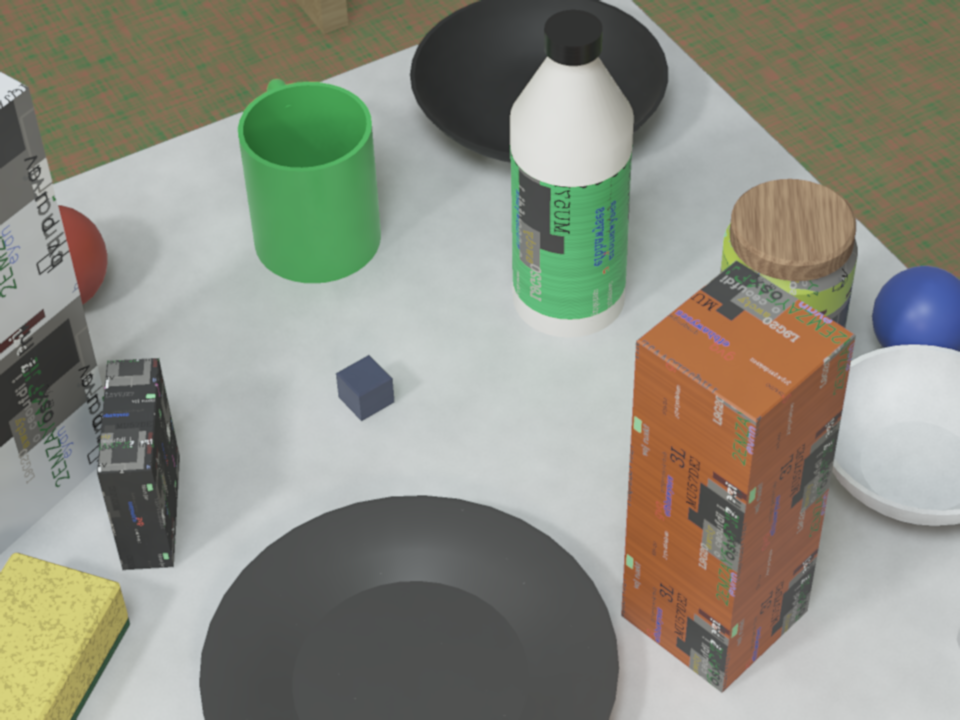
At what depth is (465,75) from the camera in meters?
1.29

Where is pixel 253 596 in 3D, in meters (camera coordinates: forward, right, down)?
(1.014, -0.115, 0.120)

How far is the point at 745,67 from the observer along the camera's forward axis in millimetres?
2673

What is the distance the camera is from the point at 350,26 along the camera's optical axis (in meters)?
2.75

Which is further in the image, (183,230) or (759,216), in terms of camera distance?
(183,230)

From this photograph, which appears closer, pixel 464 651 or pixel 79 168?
pixel 464 651

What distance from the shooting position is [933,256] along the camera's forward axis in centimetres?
242.8

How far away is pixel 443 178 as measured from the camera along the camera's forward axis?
1.24m

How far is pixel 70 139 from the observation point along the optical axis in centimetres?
260.5

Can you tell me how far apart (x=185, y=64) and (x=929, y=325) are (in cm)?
177.8

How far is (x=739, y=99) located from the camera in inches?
103.53

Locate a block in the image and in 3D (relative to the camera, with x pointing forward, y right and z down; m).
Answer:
[365, 387], at (1.098, -0.063, 0.015)

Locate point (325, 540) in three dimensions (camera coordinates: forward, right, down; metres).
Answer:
(1.037, -0.080, 0.094)

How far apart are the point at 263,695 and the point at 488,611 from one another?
0.12 meters

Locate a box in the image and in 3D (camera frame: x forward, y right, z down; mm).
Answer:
(730, 470), at (868, 109, 48)

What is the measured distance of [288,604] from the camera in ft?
3.34

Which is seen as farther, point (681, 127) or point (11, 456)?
point (681, 127)

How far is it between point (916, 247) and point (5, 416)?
1.64 meters

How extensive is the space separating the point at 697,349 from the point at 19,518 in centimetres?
39.8
